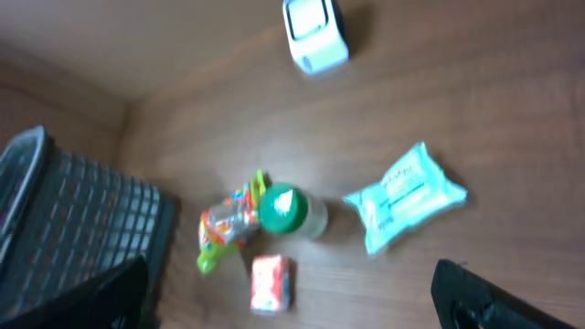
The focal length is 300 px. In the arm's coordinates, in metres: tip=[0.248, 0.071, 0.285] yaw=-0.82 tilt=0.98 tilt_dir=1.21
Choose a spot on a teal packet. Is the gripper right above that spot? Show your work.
Teal packet: pixel (415, 193)
Where the gripper would land: (443, 286)
Error right in the image ≈ -0.008 m
Error up in the image ≈ 0.101 m
Image right, in the arm's axes = (cos(yaw), sin(yaw)) = (cos(-0.82), sin(-0.82)) = (0.682, -0.731)
Image up, in the arm's axes = (-sin(yaw), cos(yaw)) = (0.731, 0.682)
Move = error right × image right + error up × image up = -0.008 × (0.682, -0.731) + 0.101 × (0.731, 0.682) = (0.068, 0.075) m
New position = tip + move = (0.248, 0.071) + (0.068, 0.075) = (0.316, 0.146) m
Length of the move = √(0.068² + 0.075²) = 0.101 m
Lined up (within 0.02 m)? 0.101 ≥ 0.02, so no
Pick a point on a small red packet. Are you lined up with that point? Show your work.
Small red packet: pixel (271, 293)
Where the gripper would land: (443, 286)
Error right in the image ≈ -0.220 m
Error up in the image ≈ -0.008 m
Image right, in the arm's axes = (cos(yaw), sin(yaw)) = (cos(-0.82), sin(-0.82)) = (0.682, -0.731)
Image up, in the arm's axes = (-sin(yaw), cos(yaw)) = (0.731, 0.682)
Move = error right × image right + error up × image up = -0.220 × (0.682, -0.731) + (-0.008) × (0.731, 0.682) = (-0.156, 0.155) m
New position = tip + move = (0.248, 0.071) + (-0.156, 0.155) = (0.092, 0.226) m
Length of the move = √((-0.156)² + 0.155²) = 0.220 m
Lined up (within 0.02 m)? 0.220 ≥ 0.02, so no
